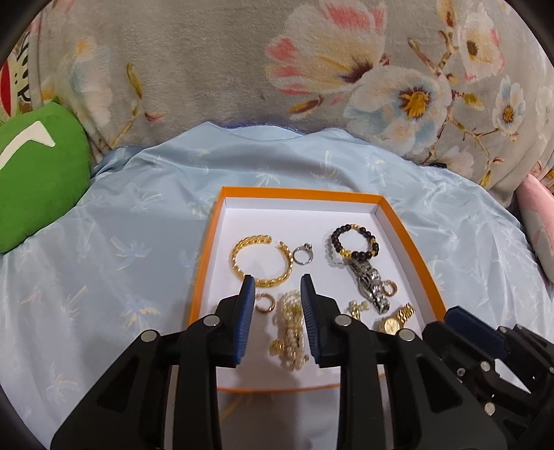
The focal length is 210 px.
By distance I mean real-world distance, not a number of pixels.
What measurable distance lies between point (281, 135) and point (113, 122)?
0.318m

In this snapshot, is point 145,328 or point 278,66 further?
point 278,66

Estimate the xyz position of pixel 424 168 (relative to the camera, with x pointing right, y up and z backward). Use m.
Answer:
(0.319, 0.123, -0.370)

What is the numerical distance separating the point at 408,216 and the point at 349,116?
0.190m

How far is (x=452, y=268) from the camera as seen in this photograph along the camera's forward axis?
0.664 feet

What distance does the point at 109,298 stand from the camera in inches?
5.59

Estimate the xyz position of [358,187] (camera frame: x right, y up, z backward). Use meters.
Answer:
(0.110, 0.051, -0.272)

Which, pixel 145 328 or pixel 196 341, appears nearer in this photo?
pixel 196 341

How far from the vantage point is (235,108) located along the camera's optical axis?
30.2cm

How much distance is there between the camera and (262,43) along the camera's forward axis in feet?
0.712

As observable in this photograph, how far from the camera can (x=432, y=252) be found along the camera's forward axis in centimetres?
22.3

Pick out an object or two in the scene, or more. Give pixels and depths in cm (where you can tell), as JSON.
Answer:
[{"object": "pearl bracelet", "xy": [290, 332]}, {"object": "orange box", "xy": [404, 237], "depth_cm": 20.7}, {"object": "blue sheet", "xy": [121, 242], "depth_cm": 18.8}]

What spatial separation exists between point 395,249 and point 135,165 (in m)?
0.411

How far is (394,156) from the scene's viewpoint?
29.7cm

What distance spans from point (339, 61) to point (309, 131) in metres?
0.134

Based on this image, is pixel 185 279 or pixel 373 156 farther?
pixel 373 156

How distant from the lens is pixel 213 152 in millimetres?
278

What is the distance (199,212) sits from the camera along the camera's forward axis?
0.796ft
